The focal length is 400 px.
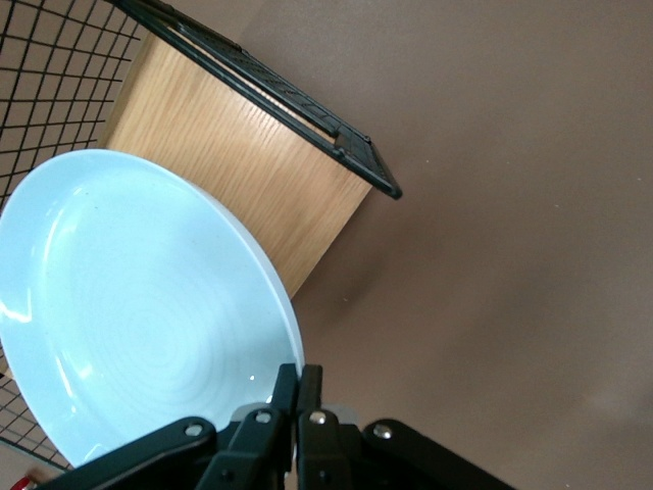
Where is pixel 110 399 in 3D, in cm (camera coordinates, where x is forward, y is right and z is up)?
(21.4, -11.9, -8.4)

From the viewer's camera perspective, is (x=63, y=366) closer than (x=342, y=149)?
No

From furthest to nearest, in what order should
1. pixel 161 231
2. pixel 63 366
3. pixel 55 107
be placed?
pixel 55 107
pixel 63 366
pixel 161 231

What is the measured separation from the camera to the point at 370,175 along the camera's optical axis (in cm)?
15.0

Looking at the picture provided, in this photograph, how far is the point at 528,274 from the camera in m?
0.418

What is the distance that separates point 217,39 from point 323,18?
10.7 cm

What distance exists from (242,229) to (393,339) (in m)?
0.340

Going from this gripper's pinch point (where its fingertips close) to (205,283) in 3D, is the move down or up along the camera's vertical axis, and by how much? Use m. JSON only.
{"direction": "up", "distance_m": 0.043}

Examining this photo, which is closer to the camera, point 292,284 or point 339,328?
point 292,284

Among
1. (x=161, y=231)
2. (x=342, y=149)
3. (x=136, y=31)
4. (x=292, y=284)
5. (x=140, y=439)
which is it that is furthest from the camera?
(x=136, y=31)

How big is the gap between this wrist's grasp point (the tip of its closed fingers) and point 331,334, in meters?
0.295

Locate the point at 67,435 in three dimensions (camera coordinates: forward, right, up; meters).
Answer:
(0.201, -0.135, -0.097)

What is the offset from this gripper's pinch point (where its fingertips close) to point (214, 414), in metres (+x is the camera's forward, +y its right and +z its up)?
(0.031, -0.046, -0.024)

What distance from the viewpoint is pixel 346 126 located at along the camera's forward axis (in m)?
0.377

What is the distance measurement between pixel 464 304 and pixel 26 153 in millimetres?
493

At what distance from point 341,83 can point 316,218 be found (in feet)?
0.593

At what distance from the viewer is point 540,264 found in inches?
16.28

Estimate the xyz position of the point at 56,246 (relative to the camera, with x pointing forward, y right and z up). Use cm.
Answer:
(19.6, -13.6, 0.0)

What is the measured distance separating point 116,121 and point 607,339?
51.5 centimetres

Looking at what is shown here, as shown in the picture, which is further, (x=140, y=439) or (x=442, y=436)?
(x=442, y=436)

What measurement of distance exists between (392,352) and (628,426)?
0.304 metres

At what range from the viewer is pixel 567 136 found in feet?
1.215

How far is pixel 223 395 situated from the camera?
0.627 feet

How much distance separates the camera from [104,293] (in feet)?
0.657

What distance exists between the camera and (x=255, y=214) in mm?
249

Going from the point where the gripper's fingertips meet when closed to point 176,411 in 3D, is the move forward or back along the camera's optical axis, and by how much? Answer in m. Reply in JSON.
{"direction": "forward", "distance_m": 0.043}

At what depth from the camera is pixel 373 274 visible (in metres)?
0.428
